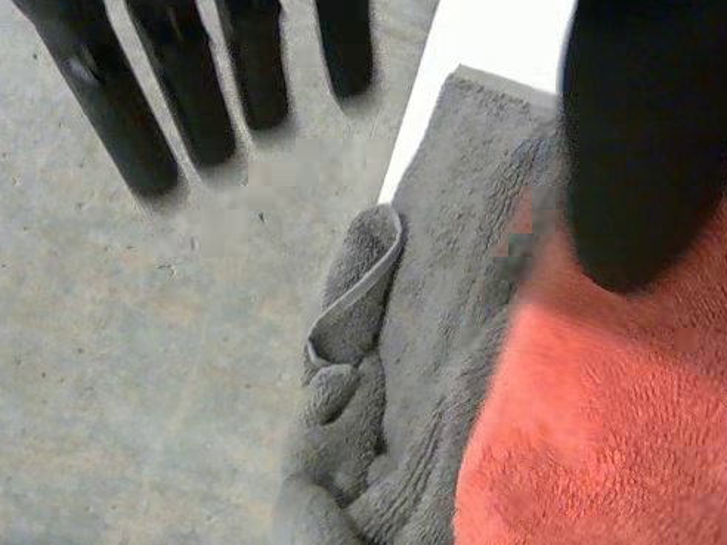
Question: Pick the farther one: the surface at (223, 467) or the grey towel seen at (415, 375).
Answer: The surface at (223, 467) is farther.

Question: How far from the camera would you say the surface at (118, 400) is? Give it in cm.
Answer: Roughly 51.9 cm from the viewpoint.

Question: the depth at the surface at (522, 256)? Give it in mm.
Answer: The depth is 220 mm.

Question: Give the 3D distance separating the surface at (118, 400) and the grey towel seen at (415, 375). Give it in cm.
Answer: That's roughly 33.5 cm.

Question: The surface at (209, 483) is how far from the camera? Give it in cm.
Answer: I'd estimate 54.7 cm.

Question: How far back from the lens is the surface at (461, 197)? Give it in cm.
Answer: Somewhere near 29.3 cm.

